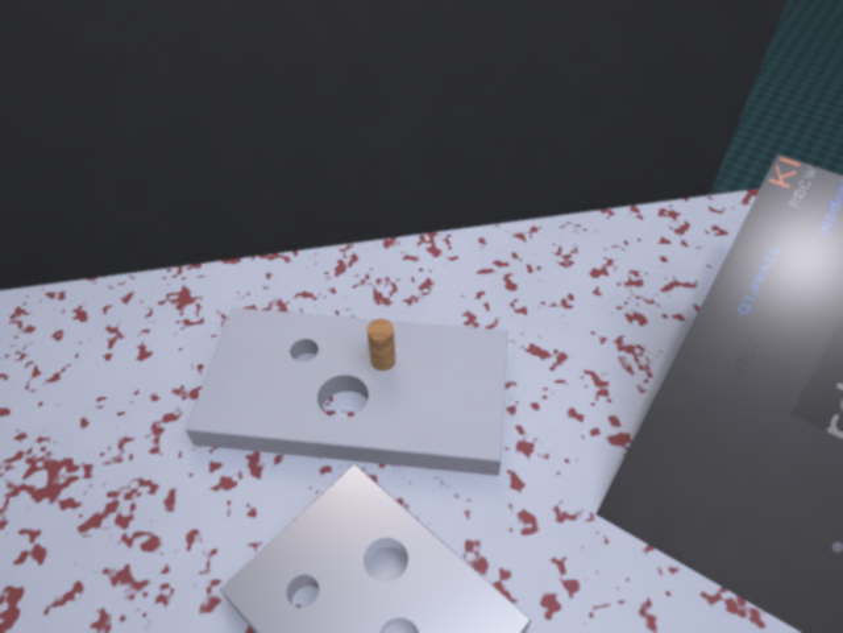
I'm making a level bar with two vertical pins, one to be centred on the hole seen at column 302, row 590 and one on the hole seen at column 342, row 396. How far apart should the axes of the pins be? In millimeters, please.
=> 85mm
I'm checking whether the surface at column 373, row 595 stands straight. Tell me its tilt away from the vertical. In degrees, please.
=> 90 degrees
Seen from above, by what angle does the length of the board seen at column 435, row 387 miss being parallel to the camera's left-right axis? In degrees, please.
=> 7 degrees
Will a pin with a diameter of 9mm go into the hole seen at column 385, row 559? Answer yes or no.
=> Yes
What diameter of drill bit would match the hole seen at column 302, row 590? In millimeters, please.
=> 12mm
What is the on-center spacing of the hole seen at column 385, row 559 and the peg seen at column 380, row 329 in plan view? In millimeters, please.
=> 93mm
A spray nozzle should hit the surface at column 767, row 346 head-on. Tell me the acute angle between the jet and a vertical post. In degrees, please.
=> 38 degrees
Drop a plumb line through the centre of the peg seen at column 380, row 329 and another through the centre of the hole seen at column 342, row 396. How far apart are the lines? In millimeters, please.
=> 26mm
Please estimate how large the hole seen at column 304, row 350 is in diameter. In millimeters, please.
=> 13mm
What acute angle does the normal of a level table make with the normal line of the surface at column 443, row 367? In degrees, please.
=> 0 degrees
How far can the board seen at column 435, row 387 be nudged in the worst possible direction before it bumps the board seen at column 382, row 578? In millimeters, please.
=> 7mm
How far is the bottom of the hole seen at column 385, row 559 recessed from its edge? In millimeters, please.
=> 10mm
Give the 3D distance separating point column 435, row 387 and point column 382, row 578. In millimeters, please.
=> 85mm
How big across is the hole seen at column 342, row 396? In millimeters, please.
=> 23mm
